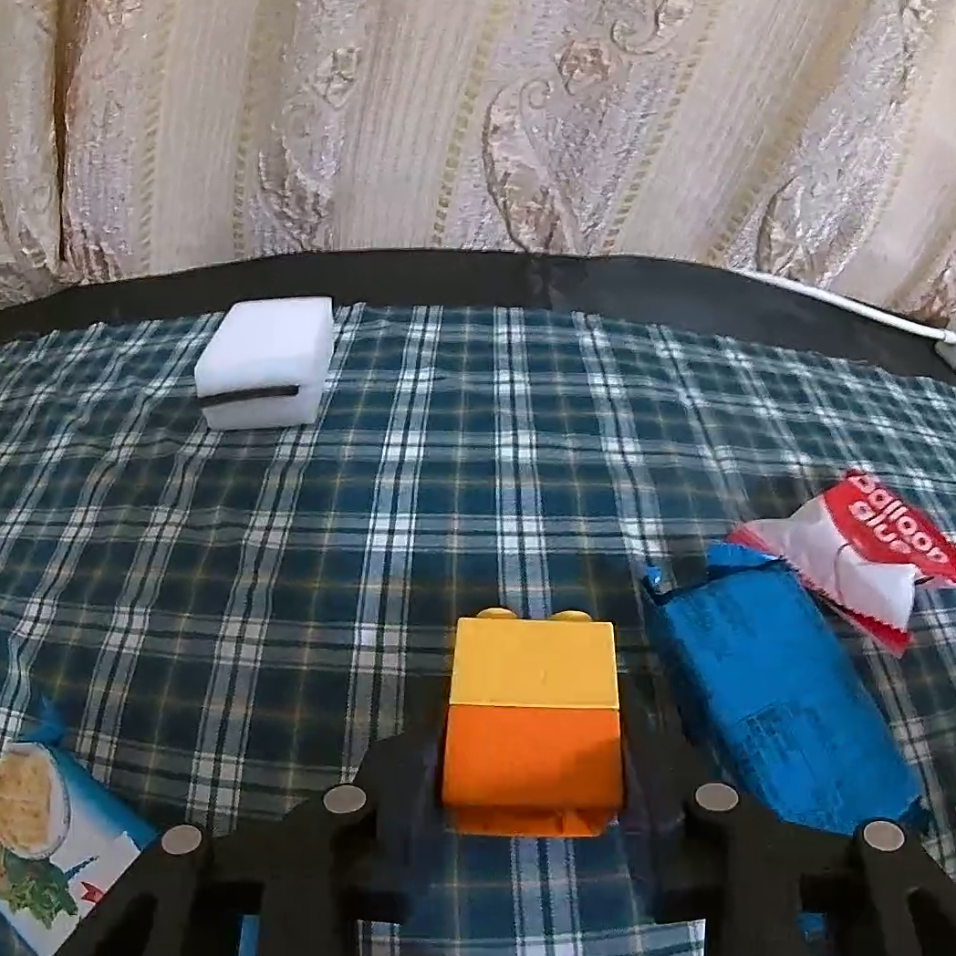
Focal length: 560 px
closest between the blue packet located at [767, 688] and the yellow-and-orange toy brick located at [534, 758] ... The yellow-and-orange toy brick
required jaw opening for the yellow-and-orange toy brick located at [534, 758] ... 1.2 inches
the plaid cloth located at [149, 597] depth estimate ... 5.4 inches
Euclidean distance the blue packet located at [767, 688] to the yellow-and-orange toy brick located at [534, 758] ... 2.3 inches
